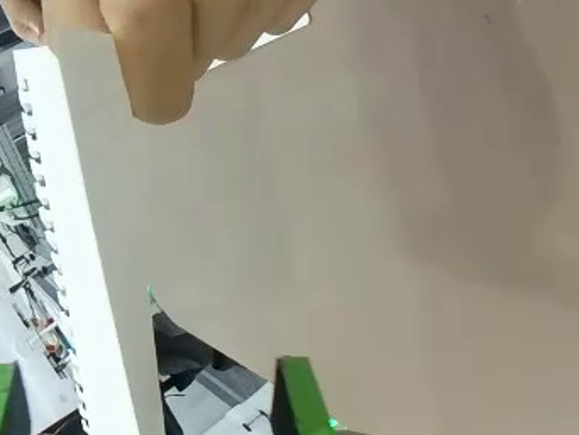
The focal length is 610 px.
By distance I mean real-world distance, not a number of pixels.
Point 534,38 and point 176,38 are 15.4 cm apart.
Seen from the camera, point 534,38 lies at a depth of 22.8 cm.
Point 176,38 has a depth from the camera of 14.5 cm.
The distance from the camera to point 390,325 is 42.0 cm.
